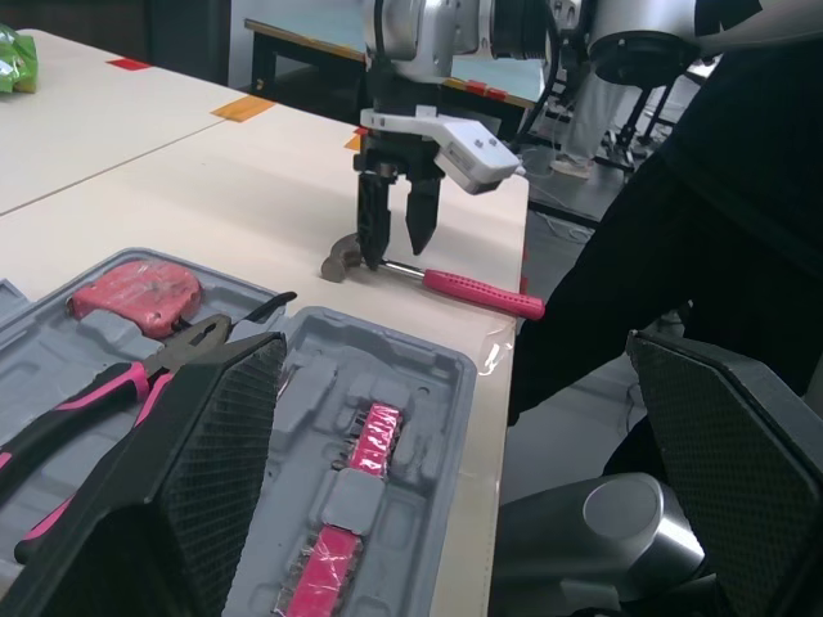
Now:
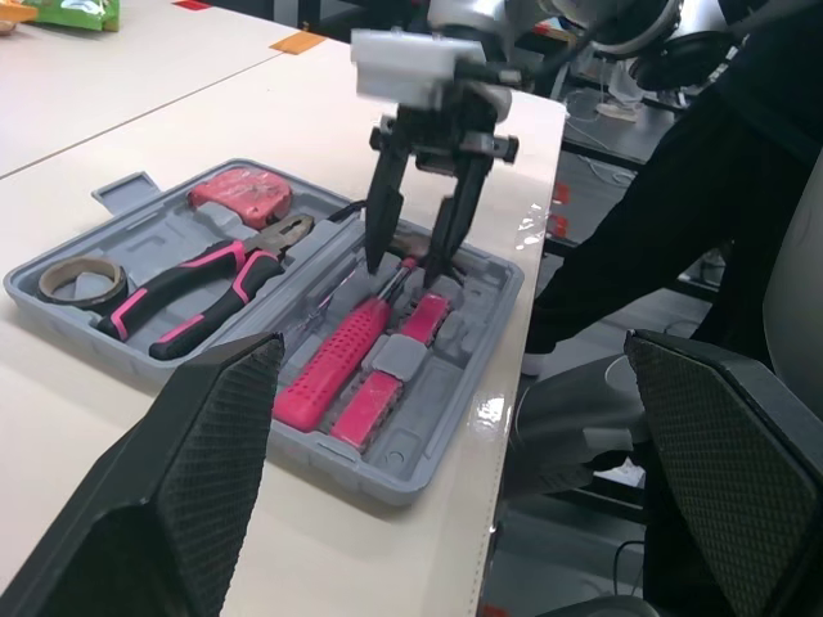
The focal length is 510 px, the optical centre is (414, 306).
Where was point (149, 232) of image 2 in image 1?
[16, 356]
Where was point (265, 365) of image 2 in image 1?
on the gripper
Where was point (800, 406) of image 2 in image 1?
on the gripper
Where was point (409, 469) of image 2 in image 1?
out of view
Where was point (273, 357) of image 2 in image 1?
on the gripper
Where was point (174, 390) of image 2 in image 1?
on the gripper
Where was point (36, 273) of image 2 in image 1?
out of view
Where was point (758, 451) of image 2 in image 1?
on the gripper
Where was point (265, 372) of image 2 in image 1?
on the gripper
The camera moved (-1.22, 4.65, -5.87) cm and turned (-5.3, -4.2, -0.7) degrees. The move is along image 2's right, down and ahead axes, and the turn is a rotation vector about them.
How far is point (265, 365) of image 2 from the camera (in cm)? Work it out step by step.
In image 1: it moves with the camera, so can't triangulate
Estimated depth ≈ 9.1 cm
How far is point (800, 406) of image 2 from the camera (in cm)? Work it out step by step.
In image 1: it moves with the camera, so can't triangulate
Estimated depth ≈ 6.7 cm
